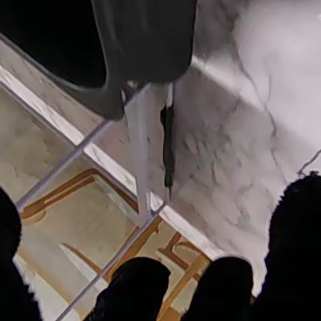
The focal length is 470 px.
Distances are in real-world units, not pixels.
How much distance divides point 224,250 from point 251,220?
0.420ft

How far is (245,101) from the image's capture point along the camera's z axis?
237 millimetres

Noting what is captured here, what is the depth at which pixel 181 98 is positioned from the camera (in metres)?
0.288

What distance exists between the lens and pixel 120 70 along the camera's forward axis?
165 mm

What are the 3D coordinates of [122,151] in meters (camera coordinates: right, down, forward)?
(-0.039, -0.009, 0.470)

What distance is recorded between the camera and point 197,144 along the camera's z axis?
0.323m

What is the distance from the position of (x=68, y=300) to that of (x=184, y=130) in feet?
1.599

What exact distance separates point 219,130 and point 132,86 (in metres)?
0.120

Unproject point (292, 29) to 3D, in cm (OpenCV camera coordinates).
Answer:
(4.9, -4.9, 17.7)

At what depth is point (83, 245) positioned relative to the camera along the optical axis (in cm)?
75.2

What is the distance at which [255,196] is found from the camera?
322 mm

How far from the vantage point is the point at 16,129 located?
2.726 feet

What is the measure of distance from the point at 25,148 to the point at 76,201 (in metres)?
0.133

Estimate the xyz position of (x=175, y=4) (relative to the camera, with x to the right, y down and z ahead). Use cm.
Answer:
(0.4, -4.1, 12.3)

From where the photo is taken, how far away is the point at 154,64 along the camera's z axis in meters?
0.146

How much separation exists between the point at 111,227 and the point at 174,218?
0.264 m

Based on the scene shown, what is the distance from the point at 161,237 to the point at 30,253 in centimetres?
21.0

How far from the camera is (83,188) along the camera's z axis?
0.794m
